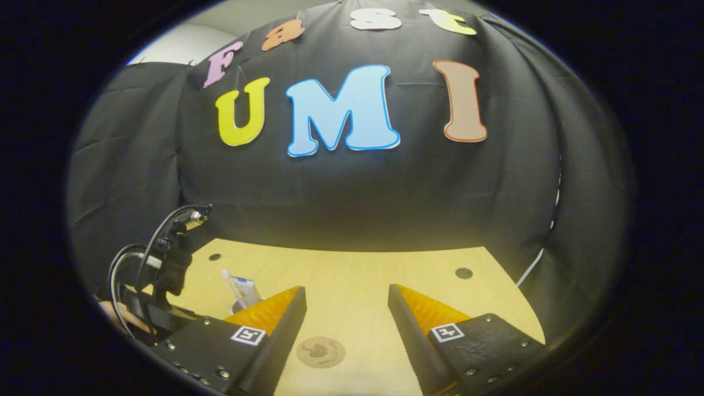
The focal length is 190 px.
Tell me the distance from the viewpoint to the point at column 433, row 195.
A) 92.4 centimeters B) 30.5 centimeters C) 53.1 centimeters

C)

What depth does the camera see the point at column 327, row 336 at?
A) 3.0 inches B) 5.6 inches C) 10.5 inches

C)

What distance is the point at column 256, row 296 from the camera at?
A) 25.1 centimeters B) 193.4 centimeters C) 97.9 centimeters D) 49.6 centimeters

A)

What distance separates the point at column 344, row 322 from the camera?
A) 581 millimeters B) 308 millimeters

B)

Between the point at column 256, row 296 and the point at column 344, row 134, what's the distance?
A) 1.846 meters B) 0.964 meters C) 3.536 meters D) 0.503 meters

D)

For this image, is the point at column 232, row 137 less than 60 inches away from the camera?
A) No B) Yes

B)

